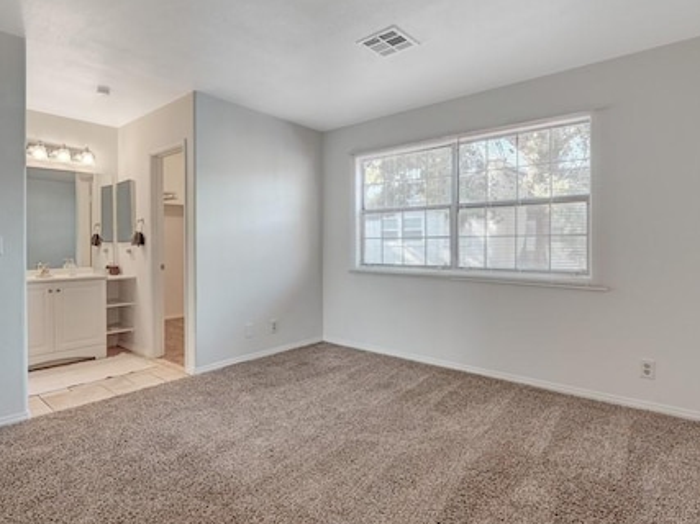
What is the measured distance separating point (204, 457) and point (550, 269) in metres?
2.89

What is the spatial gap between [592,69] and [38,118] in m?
5.14

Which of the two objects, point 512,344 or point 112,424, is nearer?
point 112,424

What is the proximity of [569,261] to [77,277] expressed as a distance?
14.8 ft

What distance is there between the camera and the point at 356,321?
4757mm

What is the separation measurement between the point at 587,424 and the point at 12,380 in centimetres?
375

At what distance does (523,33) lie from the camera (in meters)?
2.70

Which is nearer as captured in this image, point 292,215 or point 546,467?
point 546,467

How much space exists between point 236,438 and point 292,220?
8.59 ft

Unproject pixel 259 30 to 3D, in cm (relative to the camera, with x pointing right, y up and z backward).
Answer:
(-59, 150, -258)

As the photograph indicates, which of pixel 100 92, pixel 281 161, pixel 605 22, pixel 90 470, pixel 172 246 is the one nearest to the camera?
pixel 90 470

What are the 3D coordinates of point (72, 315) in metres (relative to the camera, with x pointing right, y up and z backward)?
(-2.76, -0.52, -4.01)

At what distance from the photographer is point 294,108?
416cm

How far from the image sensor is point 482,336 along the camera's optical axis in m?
3.82

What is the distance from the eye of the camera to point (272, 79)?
3389 millimetres

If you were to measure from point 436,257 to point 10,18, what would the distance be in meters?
3.74

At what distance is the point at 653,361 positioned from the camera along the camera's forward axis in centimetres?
307

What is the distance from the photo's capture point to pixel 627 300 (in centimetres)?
315

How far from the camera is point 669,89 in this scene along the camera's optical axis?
9.62 feet

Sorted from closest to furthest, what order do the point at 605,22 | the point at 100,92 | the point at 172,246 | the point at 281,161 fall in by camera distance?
the point at 605,22
the point at 100,92
the point at 281,161
the point at 172,246

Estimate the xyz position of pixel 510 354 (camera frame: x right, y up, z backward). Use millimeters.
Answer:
(1350, -775, -3672)

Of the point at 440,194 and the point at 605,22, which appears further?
the point at 440,194

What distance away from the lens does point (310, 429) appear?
2.69m
